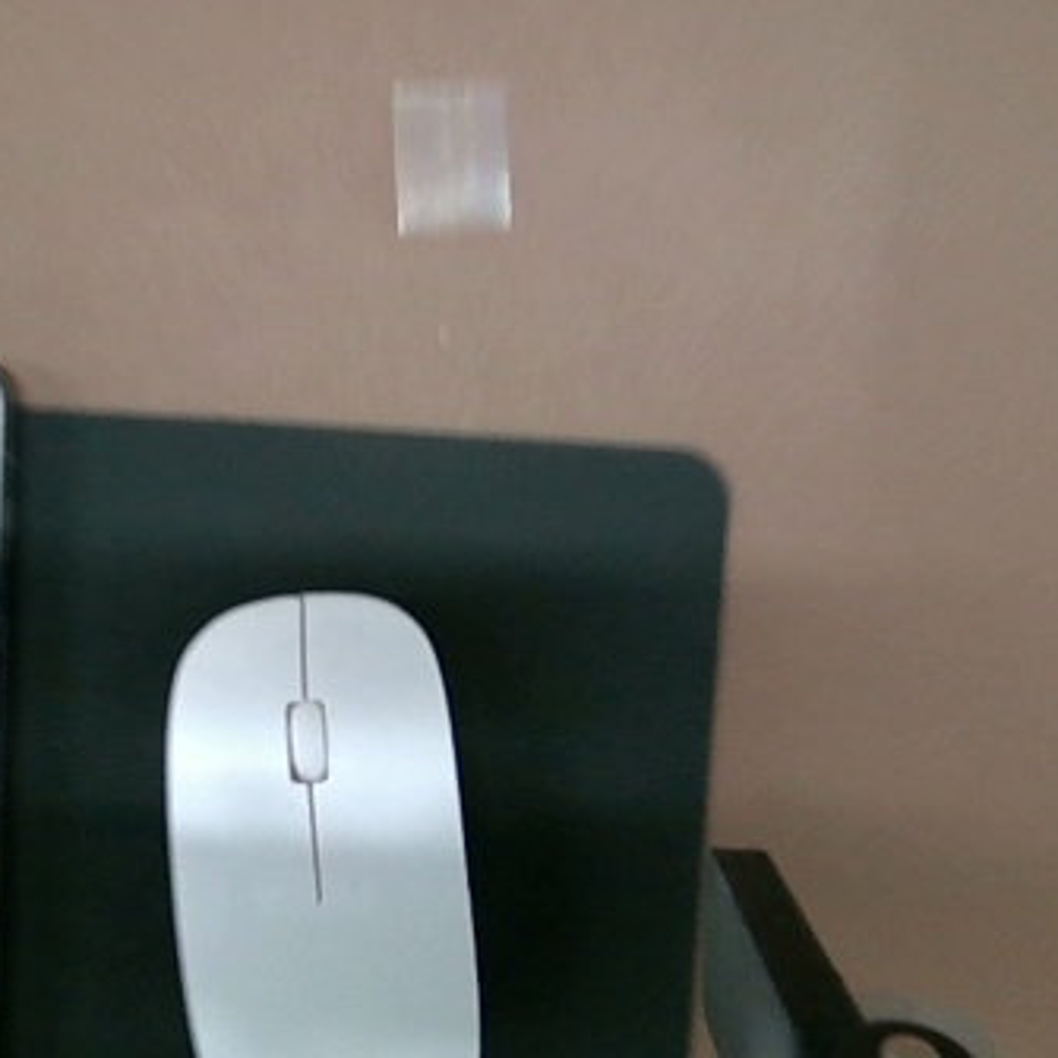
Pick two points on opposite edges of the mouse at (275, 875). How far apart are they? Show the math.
Real size ≈ 5.7 cm
Edge pixels: (170, 887), (465, 856)
Size in the image = √((465 − 170)² + (887 − 856)²) = 297 px
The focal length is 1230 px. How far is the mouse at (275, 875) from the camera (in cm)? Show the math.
Depth = focal length × real size ÷ size in the image = 1230 × 5.7 ÷ 297 = 23.6 cm
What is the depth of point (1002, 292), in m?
0.253
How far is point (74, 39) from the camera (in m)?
0.256
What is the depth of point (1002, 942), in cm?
25.5
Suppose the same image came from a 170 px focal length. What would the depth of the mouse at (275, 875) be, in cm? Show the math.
Depth = focal length × real size ÷ size in the image = 170 × 5.7 ÷ 297 = 3.3 cm
